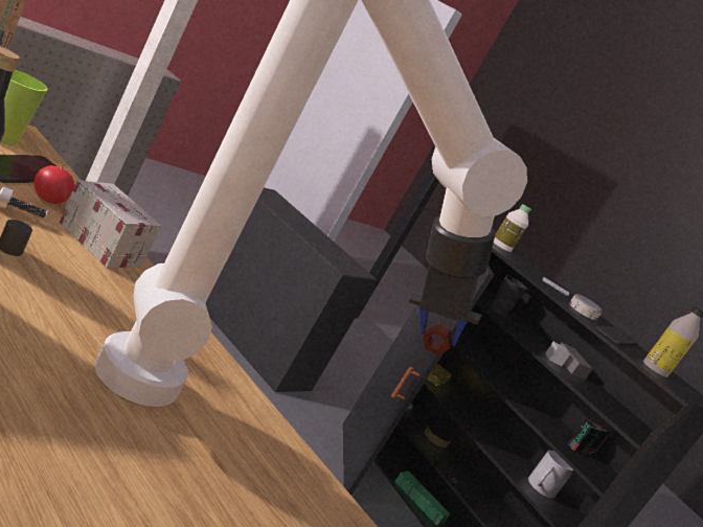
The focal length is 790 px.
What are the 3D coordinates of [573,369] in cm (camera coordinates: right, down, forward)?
(61.6, 29.5, 221.5)

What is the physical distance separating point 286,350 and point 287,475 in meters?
1.737

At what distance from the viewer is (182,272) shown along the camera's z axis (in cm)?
82.1

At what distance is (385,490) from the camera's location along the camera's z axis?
2446 millimetres

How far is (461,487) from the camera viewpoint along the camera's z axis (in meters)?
2.348

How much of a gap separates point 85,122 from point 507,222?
4.496 feet

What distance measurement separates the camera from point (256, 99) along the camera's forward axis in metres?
0.767

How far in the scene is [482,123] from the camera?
0.844 meters

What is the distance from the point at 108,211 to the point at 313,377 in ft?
5.611

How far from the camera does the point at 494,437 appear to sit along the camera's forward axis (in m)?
2.383

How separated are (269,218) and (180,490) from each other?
6.554ft

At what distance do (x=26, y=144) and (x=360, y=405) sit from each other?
1524 millimetres

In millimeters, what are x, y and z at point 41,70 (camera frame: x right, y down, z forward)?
(-918, -571, 2303)

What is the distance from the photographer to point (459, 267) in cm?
90.9

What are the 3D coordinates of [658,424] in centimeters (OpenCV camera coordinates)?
(81.4, 42.6, 212.7)

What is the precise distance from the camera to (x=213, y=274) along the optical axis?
0.833 m

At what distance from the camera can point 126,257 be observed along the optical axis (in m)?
1.119

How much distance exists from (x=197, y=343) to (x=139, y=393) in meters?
0.082
